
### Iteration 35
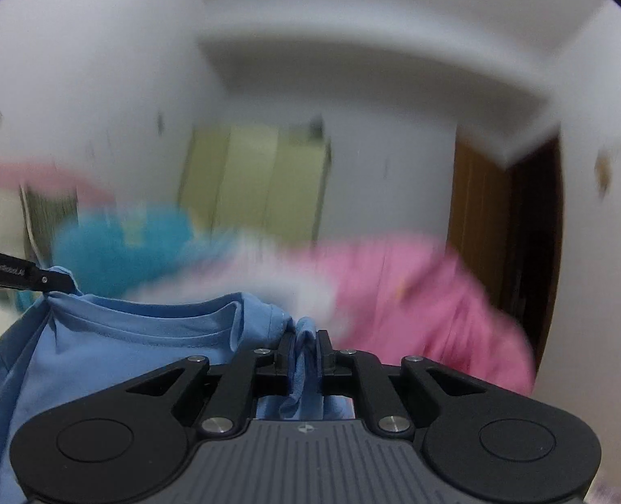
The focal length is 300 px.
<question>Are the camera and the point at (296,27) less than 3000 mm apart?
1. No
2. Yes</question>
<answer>2.</answer>

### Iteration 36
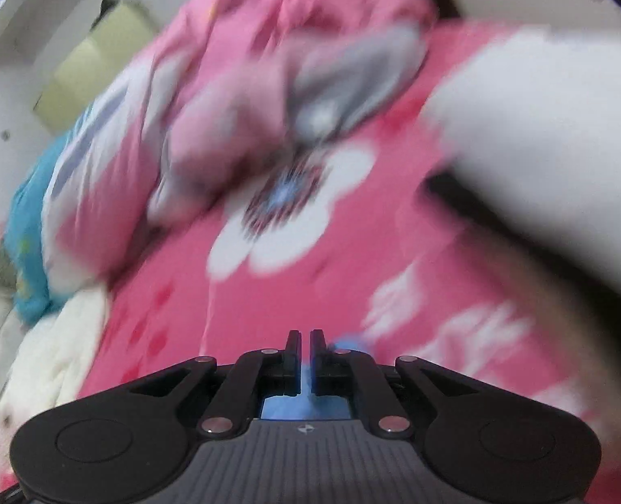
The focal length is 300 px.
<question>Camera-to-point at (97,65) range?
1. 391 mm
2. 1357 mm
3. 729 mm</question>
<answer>2.</answer>

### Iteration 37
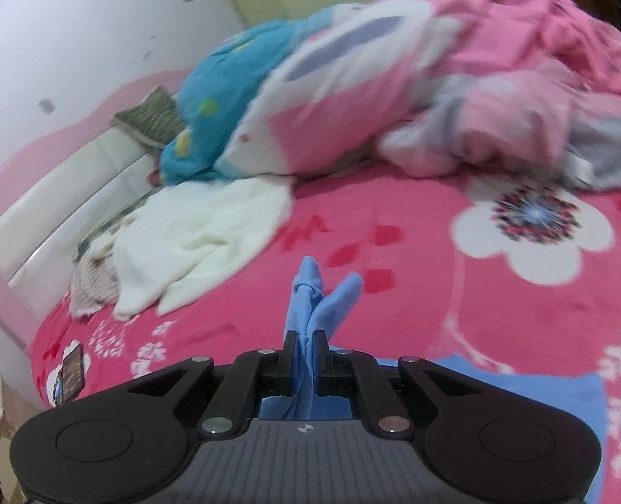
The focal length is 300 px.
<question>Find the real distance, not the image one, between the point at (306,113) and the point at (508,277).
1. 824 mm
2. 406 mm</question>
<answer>2.</answer>
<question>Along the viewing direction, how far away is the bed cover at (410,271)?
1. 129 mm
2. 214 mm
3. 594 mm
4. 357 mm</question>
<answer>4.</answer>
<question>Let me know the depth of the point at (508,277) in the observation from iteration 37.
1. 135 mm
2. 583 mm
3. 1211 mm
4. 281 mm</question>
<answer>4.</answer>
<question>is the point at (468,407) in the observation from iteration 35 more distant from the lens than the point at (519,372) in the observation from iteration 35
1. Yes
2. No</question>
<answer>2.</answer>
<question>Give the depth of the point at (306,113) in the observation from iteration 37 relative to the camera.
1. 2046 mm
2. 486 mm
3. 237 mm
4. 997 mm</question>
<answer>2.</answer>
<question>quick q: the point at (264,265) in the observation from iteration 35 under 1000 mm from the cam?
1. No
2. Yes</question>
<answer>2.</answer>
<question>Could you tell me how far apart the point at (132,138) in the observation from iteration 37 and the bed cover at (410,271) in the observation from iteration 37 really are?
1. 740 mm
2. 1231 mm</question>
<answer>2.</answer>
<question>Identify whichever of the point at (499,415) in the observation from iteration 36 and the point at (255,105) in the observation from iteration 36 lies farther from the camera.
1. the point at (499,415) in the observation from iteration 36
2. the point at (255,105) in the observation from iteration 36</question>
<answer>2.</answer>
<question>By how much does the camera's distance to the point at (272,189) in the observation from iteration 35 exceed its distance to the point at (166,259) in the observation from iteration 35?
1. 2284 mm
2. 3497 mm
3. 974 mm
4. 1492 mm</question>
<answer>4.</answer>
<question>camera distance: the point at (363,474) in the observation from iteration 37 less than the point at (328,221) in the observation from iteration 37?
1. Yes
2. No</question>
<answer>1.</answer>
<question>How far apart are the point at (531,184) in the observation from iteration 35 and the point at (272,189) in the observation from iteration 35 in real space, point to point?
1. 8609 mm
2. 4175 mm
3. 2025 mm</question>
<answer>3.</answer>
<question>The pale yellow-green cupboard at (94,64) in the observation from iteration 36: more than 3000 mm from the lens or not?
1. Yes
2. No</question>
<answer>2.</answer>
